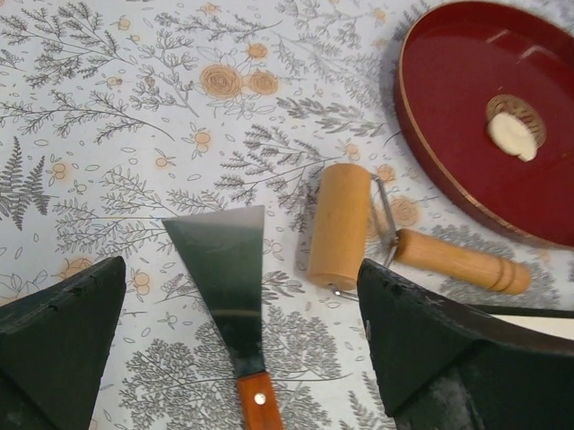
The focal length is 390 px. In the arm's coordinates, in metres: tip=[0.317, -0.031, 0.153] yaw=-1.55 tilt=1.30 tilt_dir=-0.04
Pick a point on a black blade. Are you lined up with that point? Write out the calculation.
Black blade: pixel (216, 237)
Going straight down, the gripper lands at: (202, 324)
Gap right in the image ≈ 0.008 m
Gap up in the image ≈ 0.066 m
Image right, in the arm's axes = (cos(yaw), sin(yaw)) = (cos(-1.55), sin(-1.55)) = (0.021, -1.000)
Image up, in the arm's axes = (-sin(yaw), cos(yaw)) = (1.000, 0.021)
Move = gap right × image right + gap up × image up = 0.008 × (0.021, -1.000) + 0.066 × (1.000, 0.021) = (0.066, -0.007) m
New position = tip + move = (0.317, -0.031) + (0.066, -0.007) = (0.383, -0.038) m
Length of the move = √(0.066² + (-0.007)²) = 0.066 m
Lined up (within 0.02 m)? 0.066 ≥ 0.02, so no
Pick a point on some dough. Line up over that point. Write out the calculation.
Dough: pixel (511, 136)
Going straight down, the gripper lands at: (202, 324)
Gap right in the image ≈ 0.309 m
Gap up in the image ≈ 0.194 m
Image right, in the arm's axes = (cos(yaw), sin(yaw)) = (cos(-1.55), sin(-1.55)) = (0.021, -1.000)
Image up, in the arm's axes = (-sin(yaw), cos(yaw)) = (1.000, 0.021)
Move = gap right × image right + gap up × image up = 0.309 × (0.021, -1.000) + 0.194 × (1.000, 0.021) = (0.200, -0.305) m
New position = tip + move = (0.317, -0.031) + (0.200, -0.305) = (0.517, -0.336) m
Length of the move = √(0.200² + (-0.305)²) = 0.365 m
Lined up before moving (within 0.02 m)? 0.365 ≥ 0.02, so no
